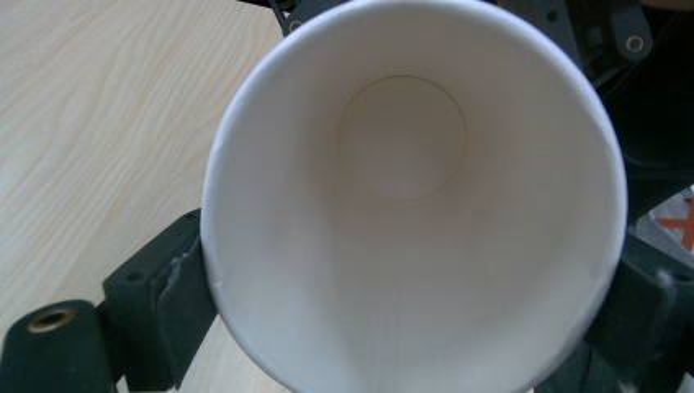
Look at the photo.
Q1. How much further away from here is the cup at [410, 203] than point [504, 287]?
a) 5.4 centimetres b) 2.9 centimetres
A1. a)

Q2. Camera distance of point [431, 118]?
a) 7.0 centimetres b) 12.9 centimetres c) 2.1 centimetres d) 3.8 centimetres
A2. b)

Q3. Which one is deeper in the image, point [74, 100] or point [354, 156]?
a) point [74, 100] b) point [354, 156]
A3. a)

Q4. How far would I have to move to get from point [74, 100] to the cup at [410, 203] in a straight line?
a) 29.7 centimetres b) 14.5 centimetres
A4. a)

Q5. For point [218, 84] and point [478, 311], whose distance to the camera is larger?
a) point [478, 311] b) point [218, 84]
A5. b)

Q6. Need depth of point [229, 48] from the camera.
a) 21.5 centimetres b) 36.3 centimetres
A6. b)

